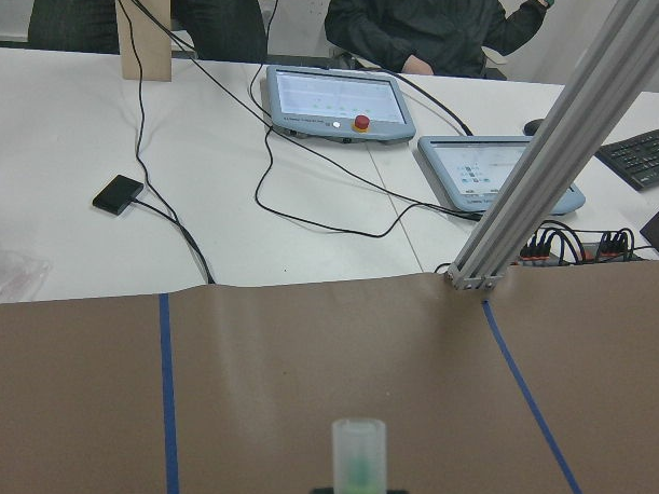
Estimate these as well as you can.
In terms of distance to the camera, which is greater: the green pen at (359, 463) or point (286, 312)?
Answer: The more distant is point (286, 312).
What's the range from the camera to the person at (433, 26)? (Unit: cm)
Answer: The camera is 154.6 cm from the person at (433, 26).
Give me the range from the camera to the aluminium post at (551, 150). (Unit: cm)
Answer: Estimated at 49.7 cm.
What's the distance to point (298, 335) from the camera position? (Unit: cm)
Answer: I'd estimate 56.9 cm.
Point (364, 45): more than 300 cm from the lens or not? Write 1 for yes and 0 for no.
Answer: 0
